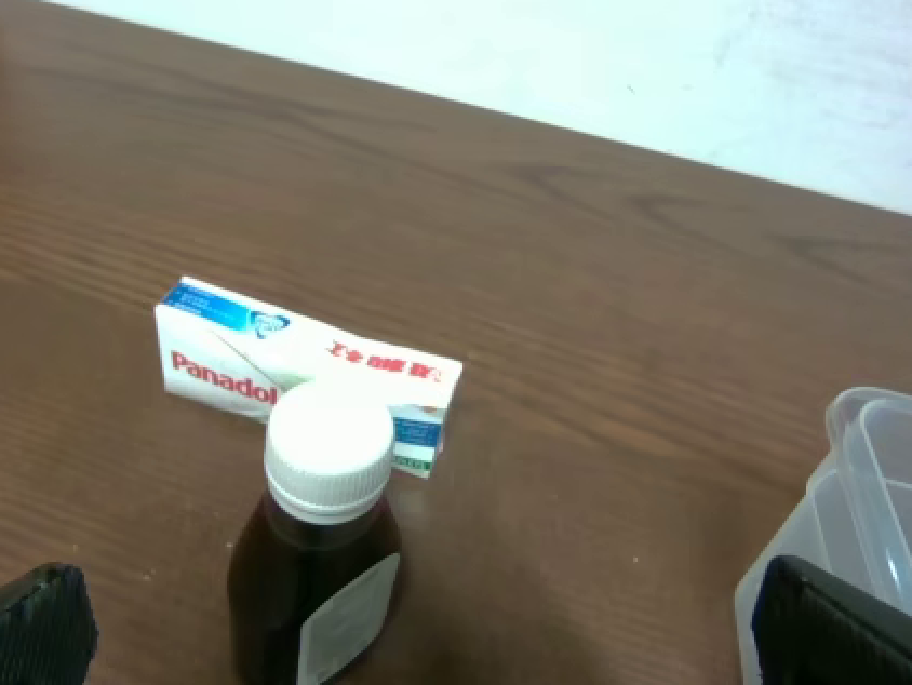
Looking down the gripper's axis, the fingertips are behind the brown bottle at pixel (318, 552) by 61 mm.
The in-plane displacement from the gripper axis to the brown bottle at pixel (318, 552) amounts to 21 mm to the left and 47 mm down.
